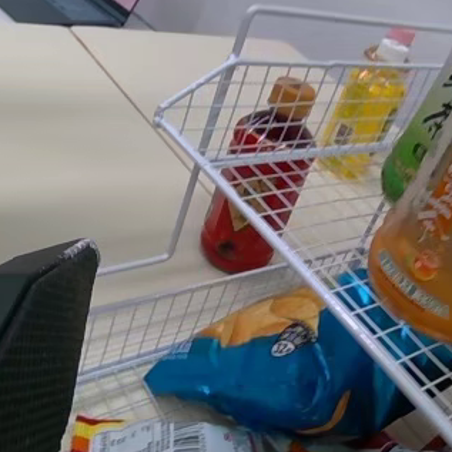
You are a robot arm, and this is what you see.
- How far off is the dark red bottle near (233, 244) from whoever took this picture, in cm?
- 41.8 cm
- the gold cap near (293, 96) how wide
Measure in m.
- 0.029 m
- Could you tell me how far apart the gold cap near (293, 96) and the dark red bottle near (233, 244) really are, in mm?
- 118 mm
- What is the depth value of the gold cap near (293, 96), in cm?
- 38.0 cm
